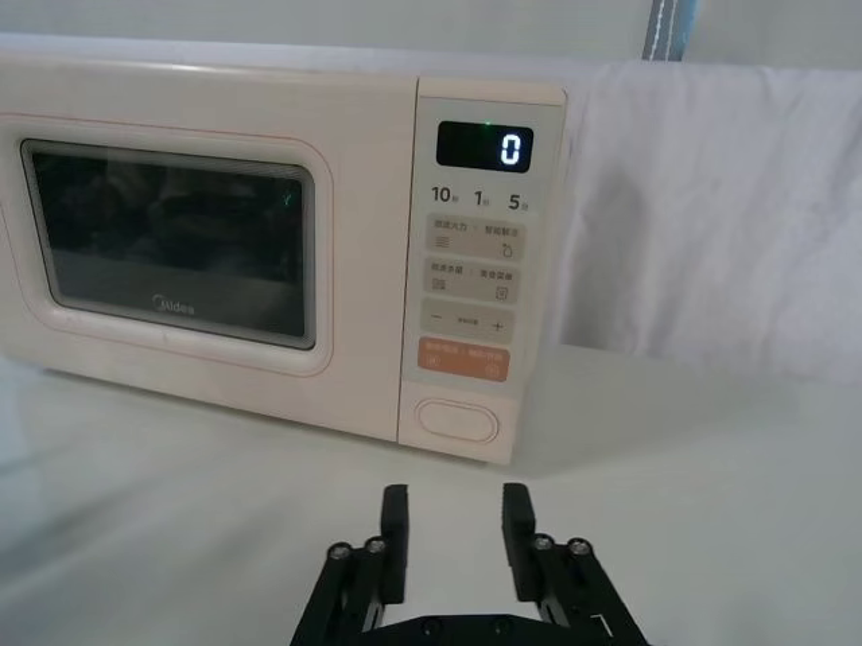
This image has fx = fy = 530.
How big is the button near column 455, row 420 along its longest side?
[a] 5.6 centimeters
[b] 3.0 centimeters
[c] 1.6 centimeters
[a] 5.6 centimeters
